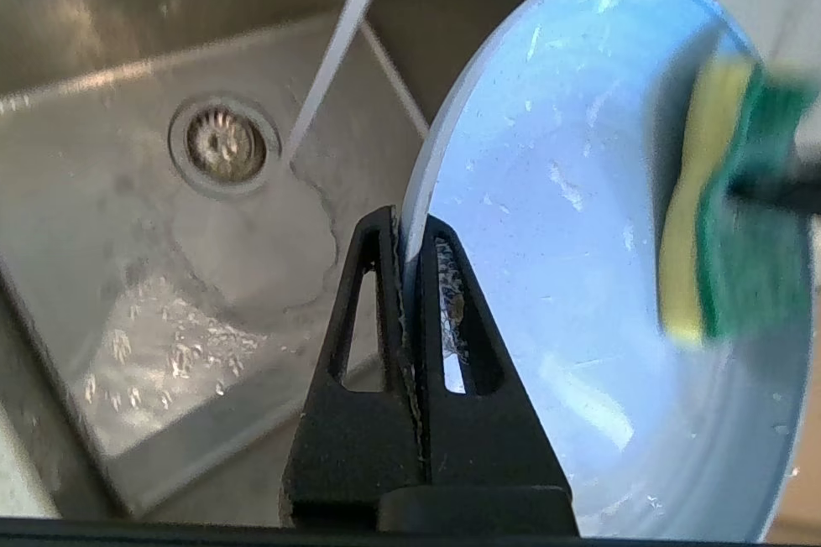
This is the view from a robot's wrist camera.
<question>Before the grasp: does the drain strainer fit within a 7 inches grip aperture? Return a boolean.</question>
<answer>true</answer>
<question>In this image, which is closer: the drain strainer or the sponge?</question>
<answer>the sponge</answer>
